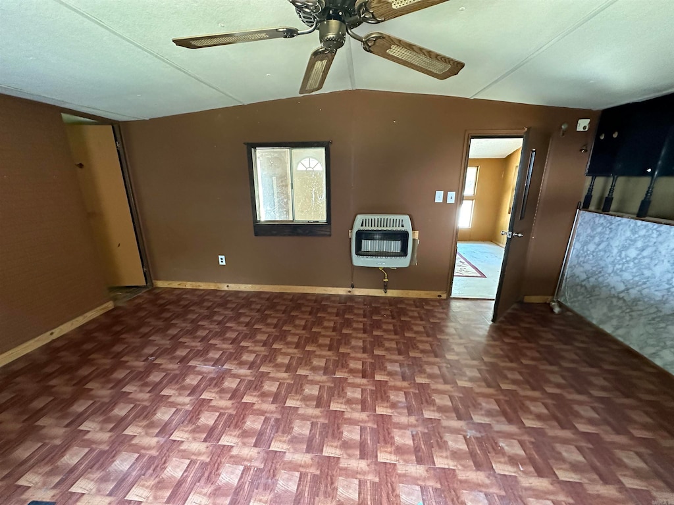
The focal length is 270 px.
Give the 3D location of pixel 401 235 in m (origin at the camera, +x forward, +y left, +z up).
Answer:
(3.02, -0.71, 0.19)

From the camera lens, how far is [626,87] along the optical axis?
2.04m

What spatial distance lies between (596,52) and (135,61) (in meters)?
2.82

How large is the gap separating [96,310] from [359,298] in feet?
9.31

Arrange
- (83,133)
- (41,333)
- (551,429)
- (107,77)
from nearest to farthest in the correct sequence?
1. (551,429)
2. (107,77)
3. (41,333)
4. (83,133)

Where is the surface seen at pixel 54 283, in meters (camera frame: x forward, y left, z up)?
(2.46, 2.56, -0.28)

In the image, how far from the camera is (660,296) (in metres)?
2.11

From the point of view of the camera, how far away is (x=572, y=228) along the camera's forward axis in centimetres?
298

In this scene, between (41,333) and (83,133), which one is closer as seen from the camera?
(41,333)

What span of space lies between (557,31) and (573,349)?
236 cm

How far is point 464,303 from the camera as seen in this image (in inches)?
125

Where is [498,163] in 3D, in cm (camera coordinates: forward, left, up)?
(609, -362, 200)

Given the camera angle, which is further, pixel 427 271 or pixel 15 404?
pixel 427 271

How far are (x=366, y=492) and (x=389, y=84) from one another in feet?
10.0

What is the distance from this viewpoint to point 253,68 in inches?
81.5

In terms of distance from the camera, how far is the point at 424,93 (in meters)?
2.78

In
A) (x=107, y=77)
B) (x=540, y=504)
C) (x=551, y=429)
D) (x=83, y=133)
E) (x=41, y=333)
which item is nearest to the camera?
(x=540, y=504)

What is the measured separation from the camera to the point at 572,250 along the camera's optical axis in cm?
297

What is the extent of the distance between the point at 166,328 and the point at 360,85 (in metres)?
3.06

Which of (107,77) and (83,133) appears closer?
(107,77)

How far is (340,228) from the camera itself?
319 cm

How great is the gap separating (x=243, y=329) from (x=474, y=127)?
310cm

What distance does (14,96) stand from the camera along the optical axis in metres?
2.13
